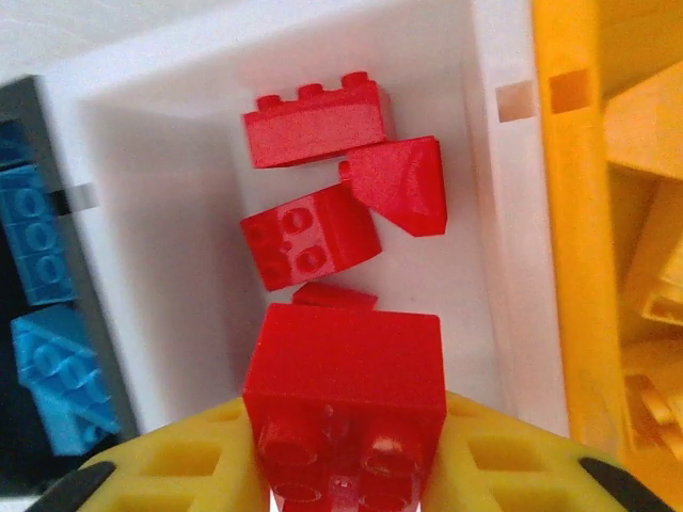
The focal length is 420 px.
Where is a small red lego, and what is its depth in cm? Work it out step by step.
Pixel: (321, 234)
Endpoints: (254, 259), (369, 215)
Apparent size = √((369 - 254)² + (259 - 215)²) = 123 px
Actual size ≈ 4.9 cm
Depth = focal length · actual size / apparent size = 420 · 4.9 / 123 = 16.7 cm
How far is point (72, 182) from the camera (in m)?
0.117
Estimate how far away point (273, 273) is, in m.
0.165
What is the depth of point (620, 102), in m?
0.113
